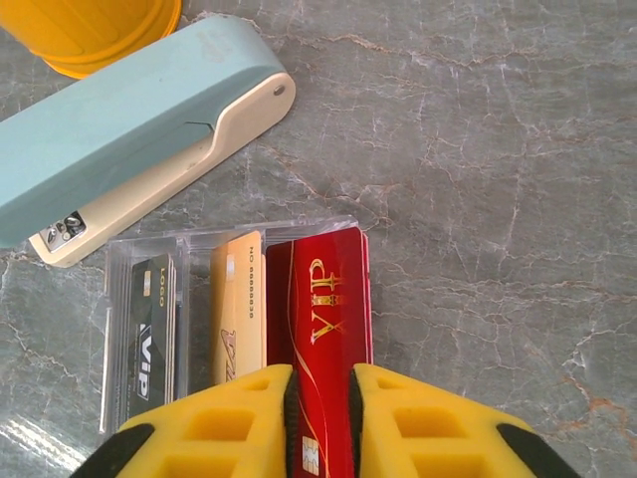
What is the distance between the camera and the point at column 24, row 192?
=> ~0.143 meters.
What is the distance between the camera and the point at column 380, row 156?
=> ~0.200 meters.
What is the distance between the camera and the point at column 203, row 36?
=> ~0.162 meters.
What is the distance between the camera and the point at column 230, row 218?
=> ~0.200 meters.
